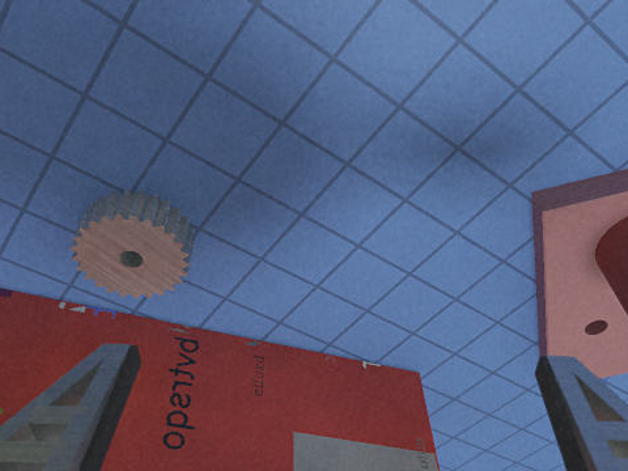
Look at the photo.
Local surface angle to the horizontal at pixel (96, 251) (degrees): 0
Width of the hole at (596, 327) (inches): 0.3
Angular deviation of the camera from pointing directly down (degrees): 41
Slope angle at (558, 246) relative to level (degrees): 0
